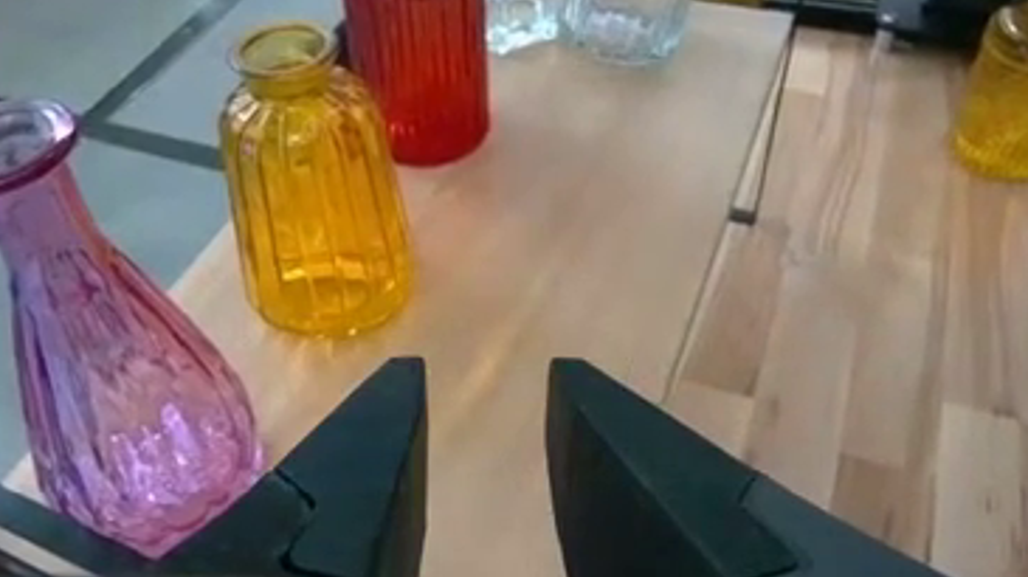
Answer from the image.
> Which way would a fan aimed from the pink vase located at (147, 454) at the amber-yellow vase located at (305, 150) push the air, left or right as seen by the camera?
Right
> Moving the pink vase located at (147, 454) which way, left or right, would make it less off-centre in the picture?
Right
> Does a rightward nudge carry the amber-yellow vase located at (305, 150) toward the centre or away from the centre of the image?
Toward the centre
